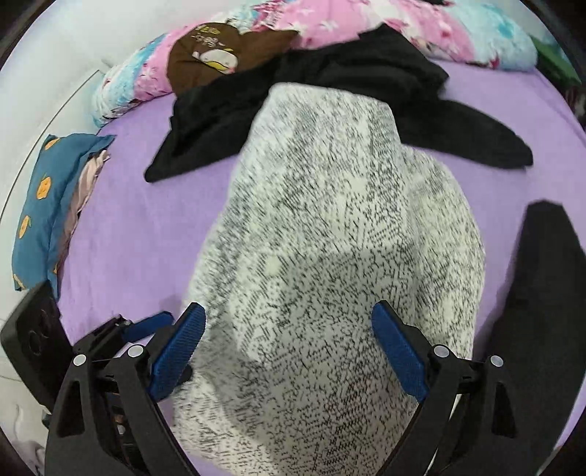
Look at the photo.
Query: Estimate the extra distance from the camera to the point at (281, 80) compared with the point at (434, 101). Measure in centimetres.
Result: by 9.1 centimeters
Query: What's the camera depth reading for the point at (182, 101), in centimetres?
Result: The camera is 40.2 centimeters from the point at (182, 101).
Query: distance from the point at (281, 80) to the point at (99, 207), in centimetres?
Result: I get 58.7 centimeters.
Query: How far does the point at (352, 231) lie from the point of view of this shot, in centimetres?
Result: Its depth is about 14.6 centimeters.
